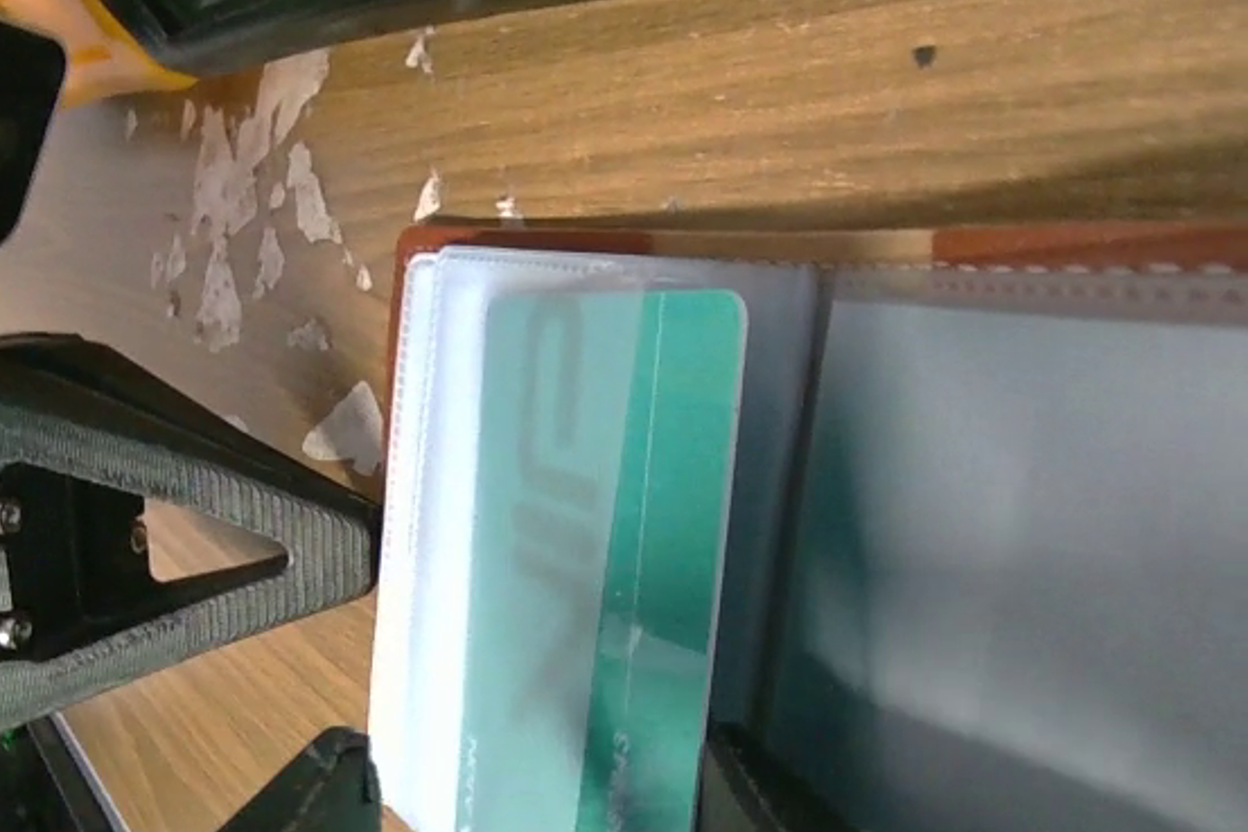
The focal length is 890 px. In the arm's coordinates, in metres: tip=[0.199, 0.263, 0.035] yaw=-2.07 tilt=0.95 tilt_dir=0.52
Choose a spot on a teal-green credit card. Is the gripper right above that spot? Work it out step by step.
Teal-green credit card: pixel (608, 388)
Going straight down, the gripper lands at: (602, 754)
Offset right in the picture ≈ 0.000 m
Offset up in the picture ≈ 0.042 m
Picture right, in the arm's axes = (cos(yaw), sin(yaw)) = (cos(-2.07), sin(-2.07)) = (-0.479, -0.878)
Picture up, in the arm's axes = (-sin(yaw), cos(yaw)) = (0.878, -0.479)
Move = offset right × picture right + offset up × picture up = 0.000 × (-0.479, -0.878) + 0.042 × (0.878, -0.479) = (0.037, -0.020) m
Goal = tip + move = (0.199, 0.263) + (0.037, -0.020) = (0.236, 0.243) m
Distance to move = √(0.037² + (-0.020)²) = 0.042 m
Lined up (within 0.02 m)? 0.042 ≥ 0.02, so no
